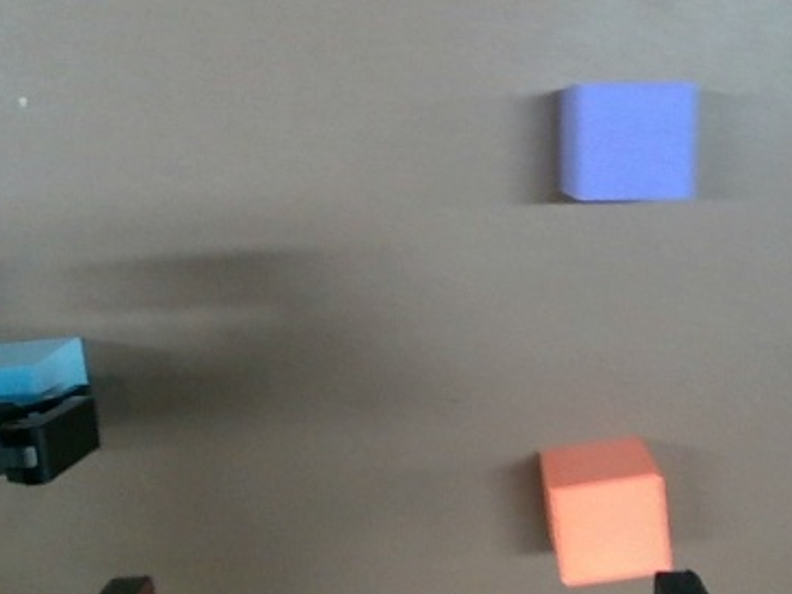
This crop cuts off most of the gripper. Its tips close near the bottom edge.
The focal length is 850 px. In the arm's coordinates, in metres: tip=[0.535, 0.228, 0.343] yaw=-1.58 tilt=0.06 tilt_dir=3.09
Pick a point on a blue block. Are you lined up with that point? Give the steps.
Blue block: at (29, 370)
Where the gripper would land: (440, 280)
Error right in the picture ≈ -0.216 m
Error up in the picture ≈ -0.035 m
Picture right, in the arm's axes = (cos(yaw), sin(yaw)) = (cos(-1.58), sin(-1.58)) = (-0.009, -1.000)
Picture up, in the arm's axes = (-sin(yaw), cos(yaw)) = (1.000, -0.009)
Move = error right × picture right + error up × picture up = -0.216 × (-0.009, -1.000) + (-0.035) × (1.000, -0.009) = (-0.033, 0.216) m
Target = tip + move = (0.535, 0.228) + (-0.033, 0.216) = (0.502, 0.444) m
Distance to move = √((-0.033)² + 0.216²) = 0.219 m
Lined up (within 0.02 m)? 0.219 ≥ 0.02, so no
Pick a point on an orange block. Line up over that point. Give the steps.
Orange block: at (603, 486)
Where the gripper would land: (440, 280)
Error right in the picture ≈ 0.091 m
Error up in the picture ≈ -0.109 m
Picture right, in the arm's axes = (cos(yaw), sin(yaw)) = (cos(-1.58), sin(-1.58)) = (-0.009, -1.000)
Picture up, in the arm's axes = (-sin(yaw), cos(yaw)) = (1.000, -0.009)
Move = error right × picture right + error up × picture up = 0.091 × (-0.009, -1.000) + (-0.109) × (1.000, -0.009) = (-0.110, -0.090) m
Target = tip + move = (0.535, 0.228) + (-0.110, -0.090) = (0.425, 0.138) m
Distance to move = √((-0.110)² + (-0.090)²) = 0.142 m
Lined up already (within 0.02 m)? 0.142 ≥ 0.02, so no
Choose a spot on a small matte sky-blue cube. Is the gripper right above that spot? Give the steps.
Small matte sky-blue cube: at (627, 138)
Where the gripper would land: (440, 280)
Error right in the picture ≈ 0.097 m
Error up in the picture ≈ 0.083 m
Picture right, in the arm's axes = (cos(yaw), sin(yaw)) = (cos(-1.58), sin(-1.58)) = (-0.009, -1.000)
Picture up, in the arm's axes = (-sin(yaw), cos(yaw)) = (1.000, -0.009)
Move = error right × picture right + error up × picture up = 0.097 × (-0.009, -1.000) + 0.083 × (1.000, -0.009) = (0.082, -0.098) m
Target = tip + move = (0.535, 0.228) + (0.082, -0.098) = (0.617, 0.130) m
Distance to move = √(0.082² + (-0.098)²) = 0.128 m
Lined up (within 0.02 m)? 0.128 ≥ 0.02, so no
